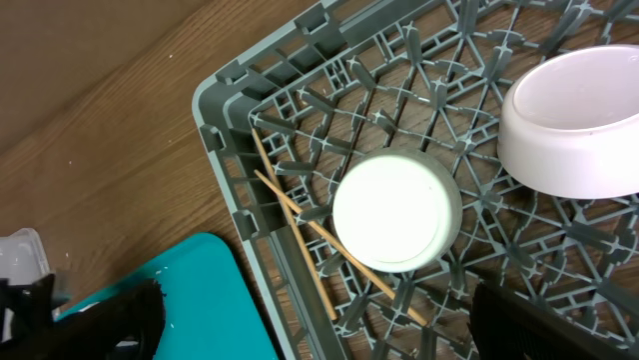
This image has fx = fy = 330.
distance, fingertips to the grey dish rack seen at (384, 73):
12.3 in
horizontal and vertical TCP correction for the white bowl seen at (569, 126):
right 6.4 in; up 0.6 in
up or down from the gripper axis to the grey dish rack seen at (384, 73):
up
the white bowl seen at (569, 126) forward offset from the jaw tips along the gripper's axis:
5.2 in
